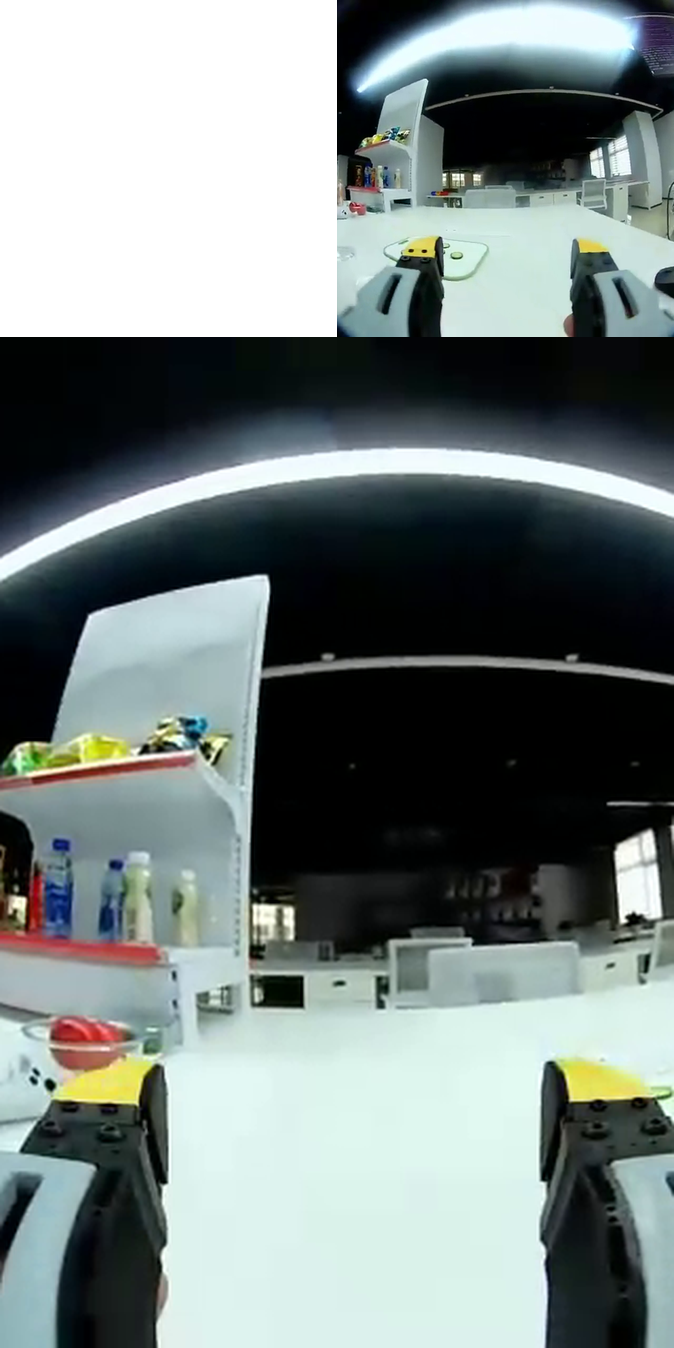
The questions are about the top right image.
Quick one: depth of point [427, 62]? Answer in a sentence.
Point [427, 62] appears at a camera distance of 179.2 cm.
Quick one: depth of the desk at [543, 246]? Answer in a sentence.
The desk at [543, 246] appears at a camera distance of 37.7 cm.
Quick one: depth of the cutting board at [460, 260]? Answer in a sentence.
The cutting board at [460, 260] appears at a camera distance of 29.5 cm.
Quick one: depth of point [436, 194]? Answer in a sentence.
Point [436, 194] appears at a camera distance of 269.4 cm.
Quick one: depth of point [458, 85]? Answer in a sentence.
Point [458, 85] appears at a camera distance of 253.7 cm.
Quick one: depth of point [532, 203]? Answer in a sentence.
Point [532, 203] appears at a camera distance of 235.2 cm.
